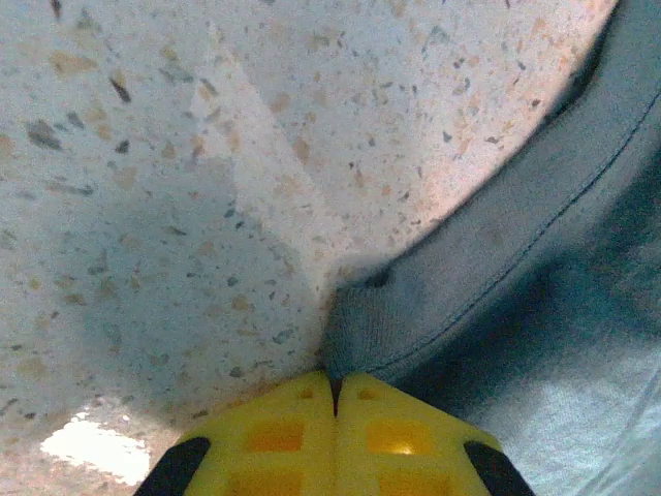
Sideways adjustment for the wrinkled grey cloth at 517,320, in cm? Right by 4.8 cm.
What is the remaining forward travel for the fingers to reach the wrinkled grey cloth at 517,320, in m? ~0.019 m.
